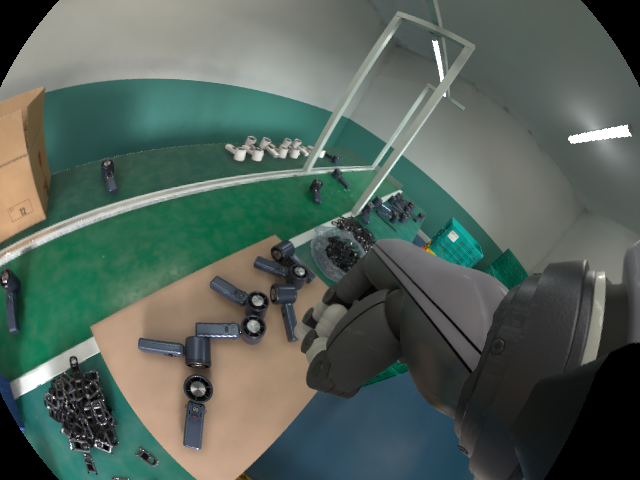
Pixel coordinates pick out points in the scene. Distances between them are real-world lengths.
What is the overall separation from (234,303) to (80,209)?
0.639 m

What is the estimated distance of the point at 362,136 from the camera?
11.971 ft

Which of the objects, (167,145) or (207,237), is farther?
(167,145)

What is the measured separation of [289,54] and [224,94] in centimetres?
87.5

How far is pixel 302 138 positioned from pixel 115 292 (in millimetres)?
3362

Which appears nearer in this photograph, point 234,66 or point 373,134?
point 234,66

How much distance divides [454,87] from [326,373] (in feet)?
13.535

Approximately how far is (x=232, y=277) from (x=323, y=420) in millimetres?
1072

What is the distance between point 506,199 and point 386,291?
156.42 inches

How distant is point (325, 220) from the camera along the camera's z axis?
39.48 inches

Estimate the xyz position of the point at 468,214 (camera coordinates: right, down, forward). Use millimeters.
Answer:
(2528, -434, 3015)

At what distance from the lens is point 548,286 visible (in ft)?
0.083

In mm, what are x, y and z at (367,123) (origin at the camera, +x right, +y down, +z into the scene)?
(883, -2166, 3504)

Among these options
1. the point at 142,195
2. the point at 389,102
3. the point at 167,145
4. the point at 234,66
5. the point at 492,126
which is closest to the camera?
the point at 142,195

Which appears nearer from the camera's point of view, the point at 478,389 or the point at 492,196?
the point at 478,389

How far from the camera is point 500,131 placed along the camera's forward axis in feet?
7.345

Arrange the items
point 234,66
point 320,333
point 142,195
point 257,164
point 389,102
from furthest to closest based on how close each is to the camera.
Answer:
point 389,102 > point 234,66 > point 257,164 > point 142,195 > point 320,333

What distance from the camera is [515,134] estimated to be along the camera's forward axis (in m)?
2.091

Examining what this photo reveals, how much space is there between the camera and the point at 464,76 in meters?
2.137

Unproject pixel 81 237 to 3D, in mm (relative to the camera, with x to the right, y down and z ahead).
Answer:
(-703, -7, 344)

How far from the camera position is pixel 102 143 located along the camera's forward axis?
98.2cm

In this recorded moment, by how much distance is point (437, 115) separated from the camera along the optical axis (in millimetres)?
2770

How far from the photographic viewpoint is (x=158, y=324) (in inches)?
14.34
